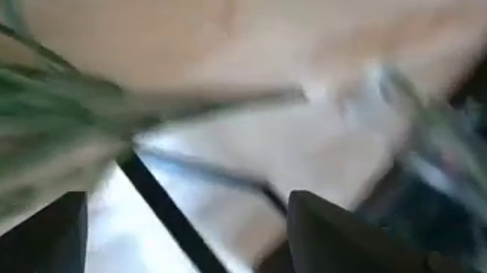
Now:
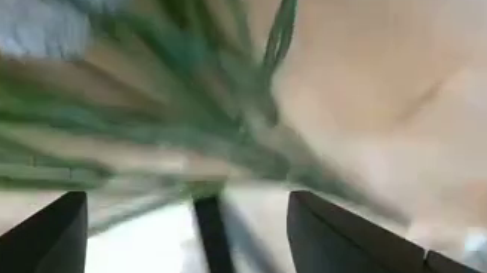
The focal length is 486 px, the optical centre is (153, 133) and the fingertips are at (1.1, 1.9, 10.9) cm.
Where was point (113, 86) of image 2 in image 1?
out of view
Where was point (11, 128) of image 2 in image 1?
out of view
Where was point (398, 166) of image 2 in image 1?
[259, 61]
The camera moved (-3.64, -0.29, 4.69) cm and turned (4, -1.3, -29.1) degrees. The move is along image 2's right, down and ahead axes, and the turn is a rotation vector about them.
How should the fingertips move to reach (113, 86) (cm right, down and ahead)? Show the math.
In image 1: out of view, so can't triangulate
Depth: about 13.0 cm
Right of the camera = (x - centre x) * depth / focal length = (113 - 153) * 13.0 / 486 = -1.1 cm
Down from the camera = (y - centre y) * depth / focal length = (86 - 133) * 13.0 / 486 = -1.3 cm
From the fingertips = (right, down, depth) - fingertips = (-1.1, -1.3, 13.0) - (1.1, 1.9, 10.9) = (-2.2, -3.2, 2.1) cm
Between the fingers? no
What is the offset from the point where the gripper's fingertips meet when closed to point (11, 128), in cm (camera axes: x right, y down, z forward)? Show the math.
In image 1: out of view, so can't triangulate
Depth: about 13.7 cm
Right of the camera = (x - centre x) * depth / focal length = (11 - 153) * 13.7 / 486 = -4.0 cm
Down from the camera = (y - centre y) * depth / focal length = (128 - 133) * 13.7 / 486 = -0.1 cm
From the fingertips = (right, down, depth) - fingertips = (-4.0, -0.1, 13.7) - (1.1, 1.9, 10.9) = (-5.1, -2.0, 2.8) cm
Between the fingers? no
